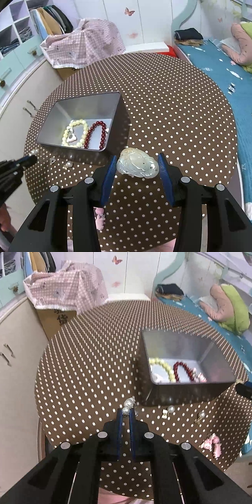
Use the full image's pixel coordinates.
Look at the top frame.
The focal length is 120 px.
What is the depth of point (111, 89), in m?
0.288
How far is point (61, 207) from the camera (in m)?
0.052
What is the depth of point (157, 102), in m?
0.237
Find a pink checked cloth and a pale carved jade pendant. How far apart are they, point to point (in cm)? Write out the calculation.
Pink checked cloth: at (83, 44), depth ≈ 67.8 cm
Pale carved jade pendant: at (137, 164), depth ≈ 11.3 cm
Gap across the image ≈ 77.8 cm
Depth gap = 67.8 - 11.3 = 56.5 cm
Total distance = √(gap across the image² + depth gap²) = √(77.8² + 56.5²) = 96.2 cm
